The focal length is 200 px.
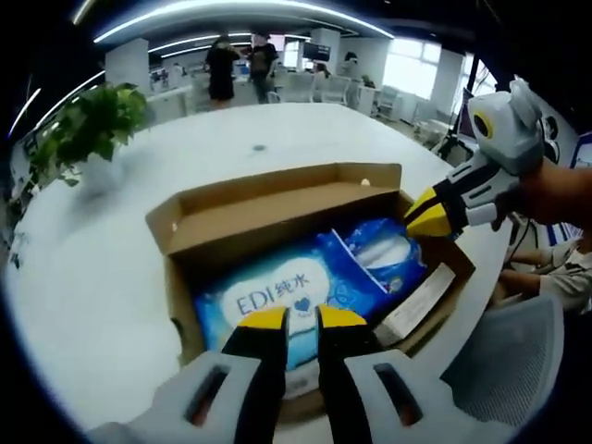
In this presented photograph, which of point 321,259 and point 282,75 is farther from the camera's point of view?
point 282,75

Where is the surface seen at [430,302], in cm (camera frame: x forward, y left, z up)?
(15.5, -12.9, -8.3)

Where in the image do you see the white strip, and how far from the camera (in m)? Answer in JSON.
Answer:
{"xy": [416, 303], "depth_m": 0.155}

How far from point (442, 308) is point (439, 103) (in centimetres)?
487.0

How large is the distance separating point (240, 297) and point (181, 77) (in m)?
5.53

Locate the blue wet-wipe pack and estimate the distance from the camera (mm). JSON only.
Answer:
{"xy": [278, 297], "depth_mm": 175}

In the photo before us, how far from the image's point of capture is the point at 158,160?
17.05 inches

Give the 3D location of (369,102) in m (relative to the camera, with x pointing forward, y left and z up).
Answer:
(3.390, -1.392, 2.478)

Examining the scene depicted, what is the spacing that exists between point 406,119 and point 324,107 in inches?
166.11

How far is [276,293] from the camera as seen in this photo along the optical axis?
6.97 inches

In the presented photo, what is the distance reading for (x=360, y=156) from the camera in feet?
1.67

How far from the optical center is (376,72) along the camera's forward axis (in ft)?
11.58

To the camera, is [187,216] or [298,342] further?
[187,216]

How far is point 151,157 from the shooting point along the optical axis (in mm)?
447

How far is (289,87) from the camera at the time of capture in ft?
7.26

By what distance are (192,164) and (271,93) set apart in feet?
7.98

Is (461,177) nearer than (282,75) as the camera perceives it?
Yes

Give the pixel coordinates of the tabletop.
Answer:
(102, 277)

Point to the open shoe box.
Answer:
(278, 198)

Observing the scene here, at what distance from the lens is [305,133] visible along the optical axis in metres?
0.60

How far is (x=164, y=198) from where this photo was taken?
32.2 cm
